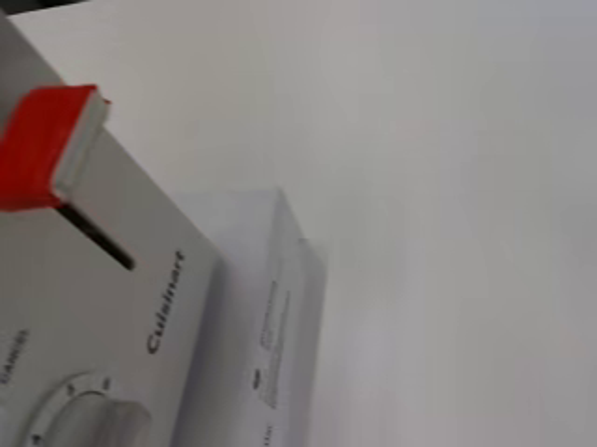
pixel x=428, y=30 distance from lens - 41 cm.
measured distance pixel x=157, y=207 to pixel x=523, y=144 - 23 cm.
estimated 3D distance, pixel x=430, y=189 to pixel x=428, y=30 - 14 cm.
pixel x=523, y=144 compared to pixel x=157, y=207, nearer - Pixel x=157, y=207.
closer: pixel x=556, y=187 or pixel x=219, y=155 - Pixel x=556, y=187.
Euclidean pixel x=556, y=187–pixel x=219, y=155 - 22 cm.
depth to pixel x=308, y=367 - 31 cm.
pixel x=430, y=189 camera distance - 34 cm.
